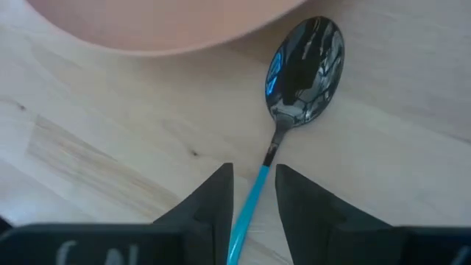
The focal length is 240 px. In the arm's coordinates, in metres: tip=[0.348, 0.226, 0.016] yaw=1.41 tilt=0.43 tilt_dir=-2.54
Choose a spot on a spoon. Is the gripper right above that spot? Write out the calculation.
Spoon: pixel (305, 70)
Spot straight below the gripper: (267, 161)
Gap right in the image ≈ 0.020 m
Gap up in the image ≈ 0.048 m
Image right, in the arm's axes = (cos(yaw), sin(yaw)) = (cos(1.41), sin(1.41)) = (0.160, 0.987)
Image up, in the arm's axes = (-sin(yaw), cos(yaw)) = (-0.987, 0.160)
Move = gap right * image right + gap up * image up = 0.020 * (0.160, 0.987) + 0.048 * (-0.987, 0.160) = (-0.044, 0.027) m
Goal = tip + move = (0.348, 0.226) + (-0.044, 0.027) = (0.304, 0.253) m
Distance to move = sqrt((-0.044)^2 + 0.027^2) = 0.052 m
Lined up (within 0.02 m)? 0.052 >= 0.02, so no
